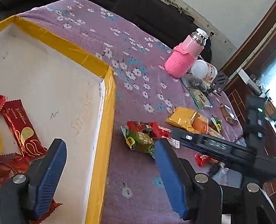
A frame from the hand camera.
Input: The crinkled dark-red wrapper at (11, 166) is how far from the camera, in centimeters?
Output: It's 14.3cm away.
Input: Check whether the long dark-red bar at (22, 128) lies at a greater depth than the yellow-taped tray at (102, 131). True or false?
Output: false
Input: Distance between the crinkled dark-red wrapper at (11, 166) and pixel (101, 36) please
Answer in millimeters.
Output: They're about 460mm apart.
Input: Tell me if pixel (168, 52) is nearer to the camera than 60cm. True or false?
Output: false
